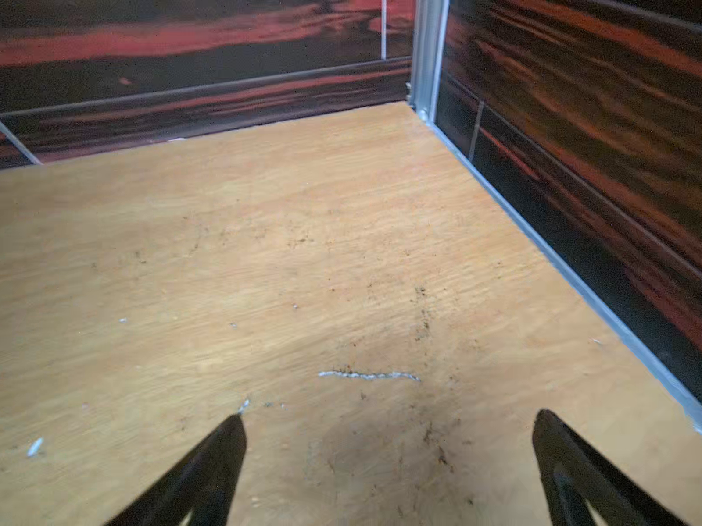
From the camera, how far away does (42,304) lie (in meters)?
0.249

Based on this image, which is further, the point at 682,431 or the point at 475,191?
the point at 475,191

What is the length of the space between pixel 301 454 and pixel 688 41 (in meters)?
0.327

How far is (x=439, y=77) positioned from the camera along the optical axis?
408 millimetres

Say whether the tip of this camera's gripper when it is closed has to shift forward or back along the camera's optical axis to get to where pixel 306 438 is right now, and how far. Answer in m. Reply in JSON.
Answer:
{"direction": "forward", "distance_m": 0.075}

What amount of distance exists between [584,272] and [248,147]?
15.45 inches

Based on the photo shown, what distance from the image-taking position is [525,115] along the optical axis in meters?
0.295

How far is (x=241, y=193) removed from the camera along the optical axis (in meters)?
0.319

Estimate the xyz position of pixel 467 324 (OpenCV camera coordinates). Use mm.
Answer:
(85, 41, 206)

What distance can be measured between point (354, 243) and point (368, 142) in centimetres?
16.4

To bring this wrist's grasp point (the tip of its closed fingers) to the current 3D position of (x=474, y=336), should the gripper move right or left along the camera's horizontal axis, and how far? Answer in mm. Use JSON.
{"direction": "right", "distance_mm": 73}

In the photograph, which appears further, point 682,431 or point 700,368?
point 700,368

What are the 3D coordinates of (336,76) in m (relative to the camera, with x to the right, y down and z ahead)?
(-0.019, -0.248, 0.421)

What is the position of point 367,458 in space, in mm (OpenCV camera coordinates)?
(9, 99, 161)

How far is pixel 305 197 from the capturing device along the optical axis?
0.309m

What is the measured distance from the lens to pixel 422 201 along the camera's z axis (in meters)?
0.295

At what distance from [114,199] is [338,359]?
0.964 feet

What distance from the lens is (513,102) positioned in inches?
12.04

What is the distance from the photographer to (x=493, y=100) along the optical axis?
33.2 centimetres

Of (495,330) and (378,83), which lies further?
(378,83)

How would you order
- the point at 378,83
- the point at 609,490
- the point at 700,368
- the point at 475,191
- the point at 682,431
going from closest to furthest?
the point at 609,490 < the point at 682,431 < the point at 700,368 < the point at 475,191 < the point at 378,83

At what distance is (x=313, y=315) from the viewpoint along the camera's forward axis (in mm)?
220

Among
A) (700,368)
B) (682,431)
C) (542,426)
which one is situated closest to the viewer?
(542,426)

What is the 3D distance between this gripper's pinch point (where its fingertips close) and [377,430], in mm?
85

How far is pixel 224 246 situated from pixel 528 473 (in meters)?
0.266

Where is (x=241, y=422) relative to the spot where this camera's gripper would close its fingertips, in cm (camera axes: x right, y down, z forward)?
(-4.9, -0.2, 0.6)

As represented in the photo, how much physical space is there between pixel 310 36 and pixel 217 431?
432 mm
